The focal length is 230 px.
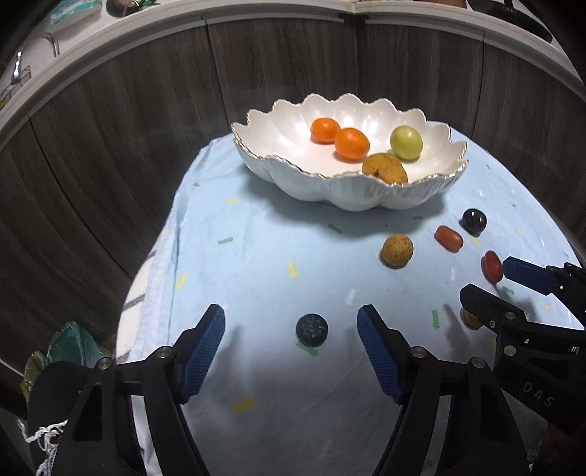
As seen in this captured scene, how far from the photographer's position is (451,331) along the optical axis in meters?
0.124

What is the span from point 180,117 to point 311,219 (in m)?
0.371

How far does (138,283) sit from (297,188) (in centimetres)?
17.7

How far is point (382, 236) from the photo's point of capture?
0.633ft

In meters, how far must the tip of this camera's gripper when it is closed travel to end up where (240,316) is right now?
0.045

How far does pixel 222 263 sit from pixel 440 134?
31.5 centimetres

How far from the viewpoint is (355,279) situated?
166 millimetres

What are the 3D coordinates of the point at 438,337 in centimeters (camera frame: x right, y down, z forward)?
(10.4, 6.2, 12.4)

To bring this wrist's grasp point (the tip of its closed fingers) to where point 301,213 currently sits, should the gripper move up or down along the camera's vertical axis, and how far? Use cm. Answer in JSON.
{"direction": "up", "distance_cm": 7.0}

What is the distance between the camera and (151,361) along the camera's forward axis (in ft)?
0.203

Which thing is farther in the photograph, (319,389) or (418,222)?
(418,222)

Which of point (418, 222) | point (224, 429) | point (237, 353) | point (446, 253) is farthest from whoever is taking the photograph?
point (418, 222)

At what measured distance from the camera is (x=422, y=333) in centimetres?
12.9

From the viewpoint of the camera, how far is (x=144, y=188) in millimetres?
400

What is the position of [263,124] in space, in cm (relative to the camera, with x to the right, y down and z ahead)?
(-3.8, -17.6, 28.3)

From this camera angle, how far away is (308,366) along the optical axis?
0.127 meters

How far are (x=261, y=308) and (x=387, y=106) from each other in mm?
356

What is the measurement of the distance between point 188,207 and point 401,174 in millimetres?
233

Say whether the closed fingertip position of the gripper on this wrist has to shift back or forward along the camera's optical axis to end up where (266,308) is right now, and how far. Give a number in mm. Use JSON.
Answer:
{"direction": "forward", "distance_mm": 26}

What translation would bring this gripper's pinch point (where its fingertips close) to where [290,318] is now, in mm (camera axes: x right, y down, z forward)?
(0, 13, 19)

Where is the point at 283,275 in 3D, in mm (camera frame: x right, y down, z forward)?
(-5, 21, 175)

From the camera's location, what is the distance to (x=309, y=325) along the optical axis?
0.136 m

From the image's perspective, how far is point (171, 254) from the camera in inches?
7.68

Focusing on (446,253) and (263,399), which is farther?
(446,253)

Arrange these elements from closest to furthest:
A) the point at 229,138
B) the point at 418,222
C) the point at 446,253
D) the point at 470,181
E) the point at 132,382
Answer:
the point at 132,382 < the point at 446,253 < the point at 418,222 < the point at 470,181 < the point at 229,138

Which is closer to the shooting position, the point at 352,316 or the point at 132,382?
the point at 132,382

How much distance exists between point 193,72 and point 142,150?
0.621 feet
